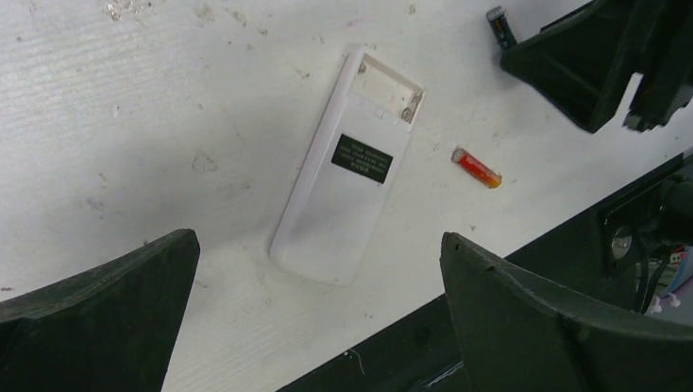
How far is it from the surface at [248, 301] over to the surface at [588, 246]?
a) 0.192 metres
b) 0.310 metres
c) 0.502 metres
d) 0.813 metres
b)
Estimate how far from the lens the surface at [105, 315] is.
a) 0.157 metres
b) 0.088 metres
b)
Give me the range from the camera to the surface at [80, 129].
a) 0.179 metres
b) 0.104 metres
a)
